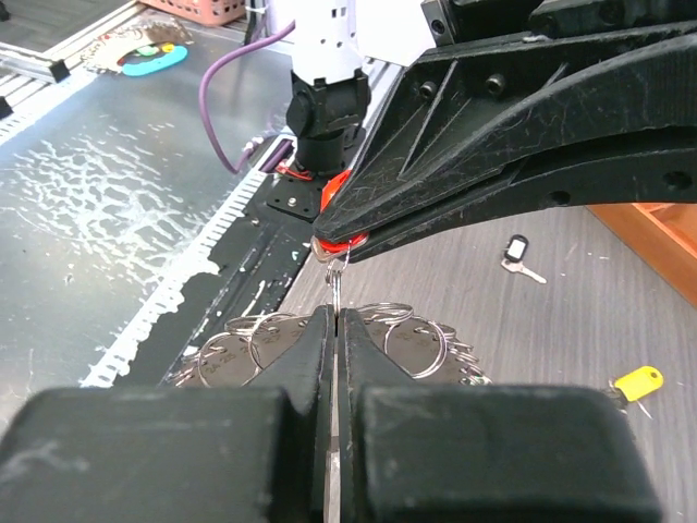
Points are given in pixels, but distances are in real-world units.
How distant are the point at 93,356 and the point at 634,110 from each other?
1.499ft

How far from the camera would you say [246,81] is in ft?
2.319

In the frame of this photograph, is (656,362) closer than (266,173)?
Yes

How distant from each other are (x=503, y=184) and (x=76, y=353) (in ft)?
1.409

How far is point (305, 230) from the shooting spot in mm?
525

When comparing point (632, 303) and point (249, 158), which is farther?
point (249, 158)

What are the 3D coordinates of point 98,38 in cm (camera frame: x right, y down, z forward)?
(-43.5, -40.5, 75.3)

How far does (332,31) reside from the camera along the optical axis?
41.5 centimetres

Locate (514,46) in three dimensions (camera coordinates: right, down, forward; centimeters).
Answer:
(5.5, -7.0, 13.6)

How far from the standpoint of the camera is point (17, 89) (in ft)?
2.153

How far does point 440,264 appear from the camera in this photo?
50.6 centimetres

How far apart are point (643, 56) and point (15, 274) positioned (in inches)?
22.18

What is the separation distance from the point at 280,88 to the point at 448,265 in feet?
1.366

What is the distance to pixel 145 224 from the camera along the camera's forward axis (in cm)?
51.2

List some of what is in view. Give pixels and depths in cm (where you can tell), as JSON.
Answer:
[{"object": "keyring", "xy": [408, 332]}, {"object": "yellow key", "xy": [637, 381], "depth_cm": 41.8}]

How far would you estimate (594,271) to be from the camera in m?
0.512

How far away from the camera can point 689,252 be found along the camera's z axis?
0.475 meters
